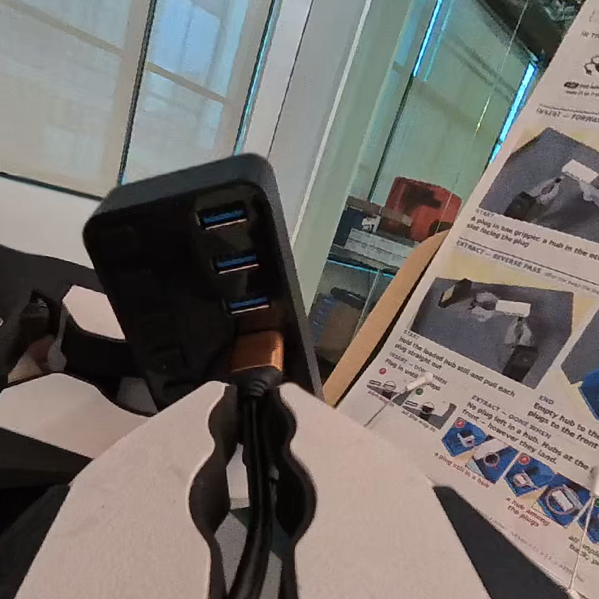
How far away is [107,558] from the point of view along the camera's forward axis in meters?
0.073

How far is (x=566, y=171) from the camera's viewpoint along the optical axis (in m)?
0.505

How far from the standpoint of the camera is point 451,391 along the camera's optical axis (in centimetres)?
47.6

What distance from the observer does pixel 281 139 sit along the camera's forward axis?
3.750 meters

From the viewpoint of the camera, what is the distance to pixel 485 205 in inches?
20.96

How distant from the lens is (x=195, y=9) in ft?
10.888

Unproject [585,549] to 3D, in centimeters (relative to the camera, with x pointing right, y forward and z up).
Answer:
(19.2, 36.9, -17.2)

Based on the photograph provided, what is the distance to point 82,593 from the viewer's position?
67 millimetres

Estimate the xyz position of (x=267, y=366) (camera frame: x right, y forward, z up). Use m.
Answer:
(-0.009, 0.145, -0.019)

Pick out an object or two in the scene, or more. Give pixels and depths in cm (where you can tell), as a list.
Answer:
- cables (259, 542)
- hub (192, 272): 15.2 cm
- orange plug (255, 353): 15.2 cm

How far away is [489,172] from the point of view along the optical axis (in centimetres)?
54.2
